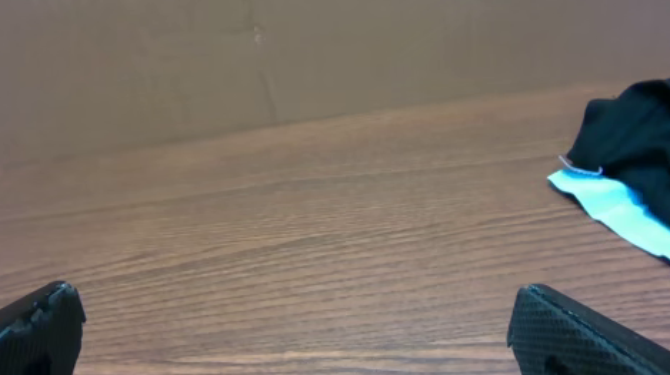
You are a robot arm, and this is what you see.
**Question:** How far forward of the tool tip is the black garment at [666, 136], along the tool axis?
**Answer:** 254 mm

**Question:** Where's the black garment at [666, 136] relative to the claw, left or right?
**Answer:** Right

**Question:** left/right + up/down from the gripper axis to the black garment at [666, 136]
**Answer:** Right 285 mm / down 74 mm

